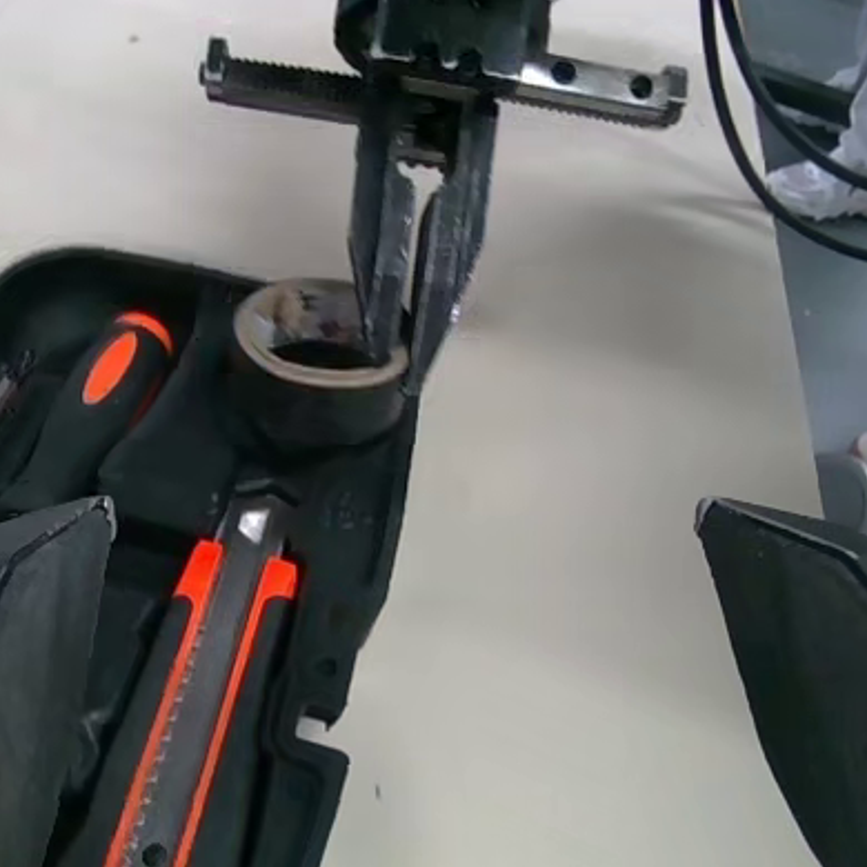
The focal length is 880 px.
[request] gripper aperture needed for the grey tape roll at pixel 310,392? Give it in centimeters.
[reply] 5 cm
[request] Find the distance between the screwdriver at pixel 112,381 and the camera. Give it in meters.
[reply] 0.25 m
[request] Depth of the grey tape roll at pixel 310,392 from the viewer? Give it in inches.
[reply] 9 in
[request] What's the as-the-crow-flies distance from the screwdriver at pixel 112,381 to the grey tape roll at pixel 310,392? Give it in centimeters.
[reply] 6 cm
